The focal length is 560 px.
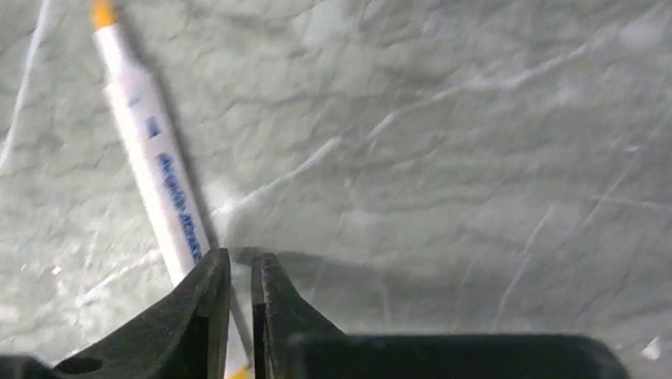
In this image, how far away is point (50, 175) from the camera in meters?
0.150

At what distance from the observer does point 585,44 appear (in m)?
0.136

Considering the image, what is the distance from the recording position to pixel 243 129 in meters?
0.144

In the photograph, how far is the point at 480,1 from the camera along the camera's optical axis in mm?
134

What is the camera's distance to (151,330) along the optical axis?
87 millimetres

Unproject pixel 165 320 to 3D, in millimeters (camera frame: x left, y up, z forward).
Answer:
(29, -22, 92)

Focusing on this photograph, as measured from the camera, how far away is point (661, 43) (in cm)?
13.5

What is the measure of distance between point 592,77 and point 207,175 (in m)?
0.097

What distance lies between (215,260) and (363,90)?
2.19 inches

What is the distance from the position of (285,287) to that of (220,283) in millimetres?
23

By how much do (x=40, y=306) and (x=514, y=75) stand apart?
0.490 feet

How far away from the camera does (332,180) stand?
0.147m

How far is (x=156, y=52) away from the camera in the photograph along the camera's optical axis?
0.139 metres

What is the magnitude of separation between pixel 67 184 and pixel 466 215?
0.109 m

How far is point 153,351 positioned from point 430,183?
0.088 metres

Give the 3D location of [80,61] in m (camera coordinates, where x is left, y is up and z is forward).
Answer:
(0.068, 0.034, 0.140)

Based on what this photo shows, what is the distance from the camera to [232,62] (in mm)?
139

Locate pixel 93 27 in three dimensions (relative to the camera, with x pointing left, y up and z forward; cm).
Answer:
(6.3, 4.2, 13.8)
